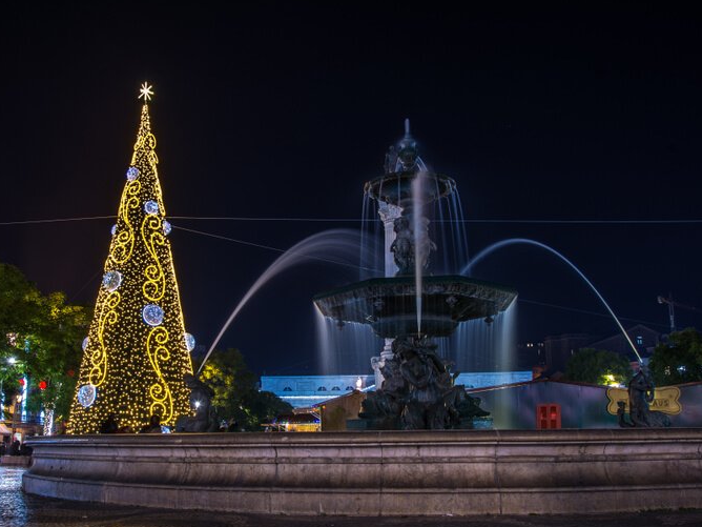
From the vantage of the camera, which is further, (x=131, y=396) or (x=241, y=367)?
(x=241, y=367)

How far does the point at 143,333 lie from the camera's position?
24.6 m

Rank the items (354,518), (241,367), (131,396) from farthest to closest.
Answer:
(241,367) > (131,396) > (354,518)

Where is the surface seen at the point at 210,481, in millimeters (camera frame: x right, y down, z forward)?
(-1851, 2873, 9282)

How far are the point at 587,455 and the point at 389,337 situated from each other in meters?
7.19

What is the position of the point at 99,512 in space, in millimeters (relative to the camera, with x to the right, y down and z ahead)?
(-3313, 3281, 9136)

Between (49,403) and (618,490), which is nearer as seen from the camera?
(618,490)

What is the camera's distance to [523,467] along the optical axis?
28.4 feet

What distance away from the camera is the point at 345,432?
361 inches

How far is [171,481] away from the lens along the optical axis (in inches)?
380

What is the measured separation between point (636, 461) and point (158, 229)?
1987 centimetres

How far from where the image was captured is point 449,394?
12.5 metres

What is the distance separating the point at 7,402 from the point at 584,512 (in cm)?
3314

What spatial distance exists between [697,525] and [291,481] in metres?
4.50

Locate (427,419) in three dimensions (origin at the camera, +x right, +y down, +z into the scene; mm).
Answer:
(1285, 2646, 12254)

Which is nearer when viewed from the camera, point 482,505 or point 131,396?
point 482,505

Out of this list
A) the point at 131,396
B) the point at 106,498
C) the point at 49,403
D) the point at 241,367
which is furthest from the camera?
the point at 241,367

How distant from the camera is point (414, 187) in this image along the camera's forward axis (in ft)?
51.7

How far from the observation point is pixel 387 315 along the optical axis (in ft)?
48.3

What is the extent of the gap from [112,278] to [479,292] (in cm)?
1510

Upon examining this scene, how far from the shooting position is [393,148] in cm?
1737

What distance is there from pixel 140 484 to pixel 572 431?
5.83 meters

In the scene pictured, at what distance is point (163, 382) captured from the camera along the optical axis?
80.8 feet
